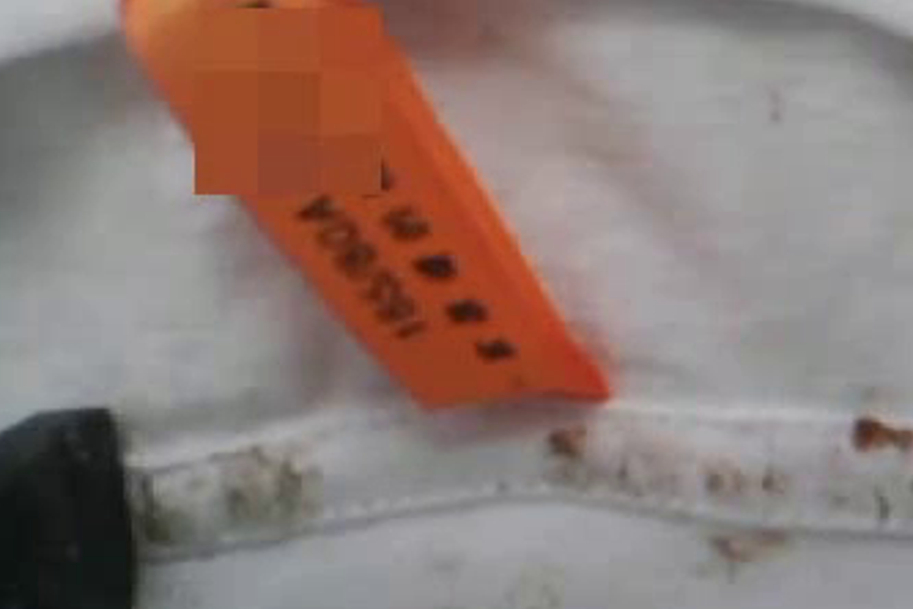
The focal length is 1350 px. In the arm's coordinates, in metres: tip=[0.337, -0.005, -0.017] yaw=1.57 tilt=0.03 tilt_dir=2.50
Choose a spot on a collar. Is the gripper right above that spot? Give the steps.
Collar: at (681, 486)
Where the gripper would land: (665, 485)
Gap right in the image ≈ 0.002 m
Gap up in the image ≈ 0.000 m
Image right, in the arm's axes = (cos(yaw), sin(yaw)) = (cos(1.57), sin(1.57)) = (0.001, 1.000)
Image up, in the arm's axes = (-sin(yaw), cos(yaw)) = (-1.000, 0.001)
Move = gap right · image right + gap up · image up = 0.002 · (0.001, 1.000) + 0.000 · (-1.000, 0.001) = (0.000, 0.002) m
Goal = tip + move = (0.337, -0.005) + (0.000, 0.002) = (0.337, -0.003) m
Distance to move = √(0.000² + 0.002²) = 0.002 m
Lined up (within 0.02 m)? 0.002 < 0.02, so yes
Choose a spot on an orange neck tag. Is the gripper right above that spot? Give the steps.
Orange neck tag: at (363, 171)
Where the gripper would land: (665, 485)
Gap right in the image ≈ -0.023 m
Gap up in the image ≈ 0.034 m
Image right, in the arm's axes = (cos(yaw), sin(yaw)) = (cos(1.57), sin(1.57)) = (0.001, 1.000)
Image up, in the arm's axes = (-sin(yaw), cos(yaw)) = (-1.000, 0.001)
Move = gap right · image right + gap up · image up = -0.023 · (0.001, 1.000) + 0.034 · (-1.000, 0.001) = (-0.034, -0.023) m
Goal = tip + move = (0.337, -0.005) + (-0.034, -0.023) = (0.303, -0.028) m
Distance to move = √((-0.034)² + (-0.023)²) = 0.041 m
Lined up (within 0.02 m)? 0.041 ≥ 0.02, so no
